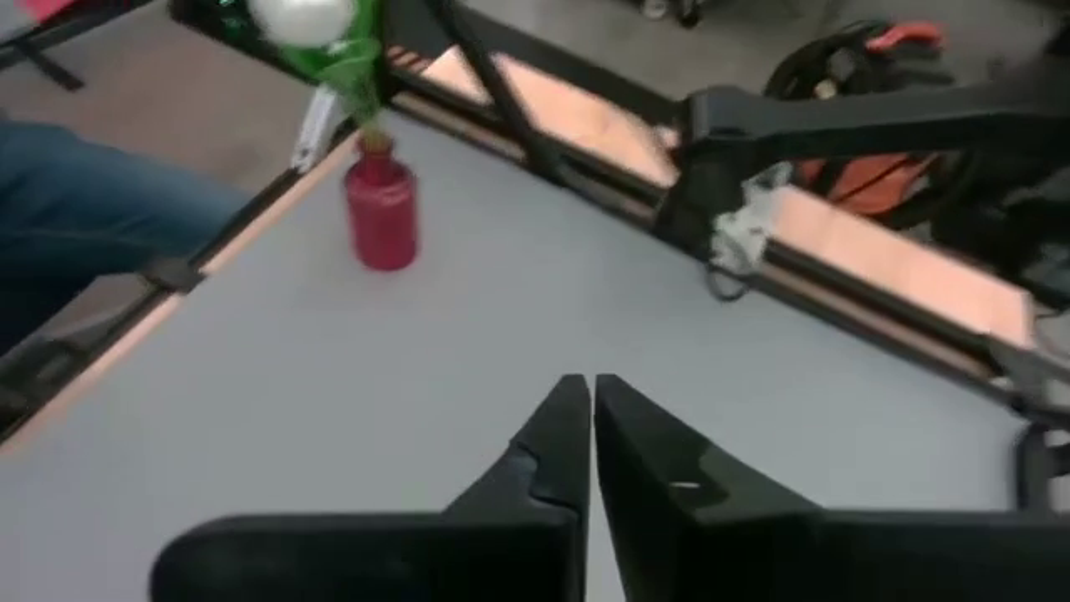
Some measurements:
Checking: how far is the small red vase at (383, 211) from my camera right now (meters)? roughly 0.430 meters
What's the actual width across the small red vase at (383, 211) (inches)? roughly 2.2 inches
